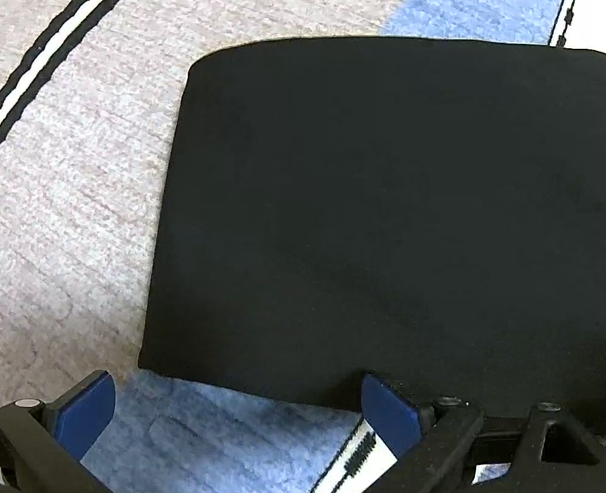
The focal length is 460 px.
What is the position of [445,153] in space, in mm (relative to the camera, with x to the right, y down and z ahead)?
(67, -43, 204)

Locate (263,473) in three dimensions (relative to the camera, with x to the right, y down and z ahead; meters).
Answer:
(-0.015, 0.099, 0.182)

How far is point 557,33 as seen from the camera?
0.26 metres

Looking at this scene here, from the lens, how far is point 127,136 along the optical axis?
9.35 inches

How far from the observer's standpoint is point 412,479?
0.227 feet

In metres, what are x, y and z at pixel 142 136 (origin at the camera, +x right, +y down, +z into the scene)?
(-0.087, -0.062, 0.237)

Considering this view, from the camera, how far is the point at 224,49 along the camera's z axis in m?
0.24

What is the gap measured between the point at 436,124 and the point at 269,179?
84 mm

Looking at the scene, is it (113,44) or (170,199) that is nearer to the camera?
(170,199)

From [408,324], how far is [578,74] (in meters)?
0.17

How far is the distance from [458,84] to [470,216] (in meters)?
0.07

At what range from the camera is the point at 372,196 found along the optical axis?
0.20 metres

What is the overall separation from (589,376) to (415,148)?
127 millimetres

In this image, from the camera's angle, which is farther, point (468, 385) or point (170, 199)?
point (170, 199)

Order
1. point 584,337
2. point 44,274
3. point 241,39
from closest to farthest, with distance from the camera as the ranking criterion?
point 584,337 → point 44,274 → point 241,39

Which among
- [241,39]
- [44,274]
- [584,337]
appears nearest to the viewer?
[584,337]

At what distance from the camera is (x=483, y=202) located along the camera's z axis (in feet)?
0.65

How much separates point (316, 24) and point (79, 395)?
0.24m

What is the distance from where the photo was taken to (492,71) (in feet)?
0.69

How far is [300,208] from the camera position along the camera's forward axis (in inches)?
8.11

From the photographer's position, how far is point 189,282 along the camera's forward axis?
8.00 inches

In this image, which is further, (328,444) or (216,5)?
(216,5)

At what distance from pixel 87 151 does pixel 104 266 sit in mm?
72
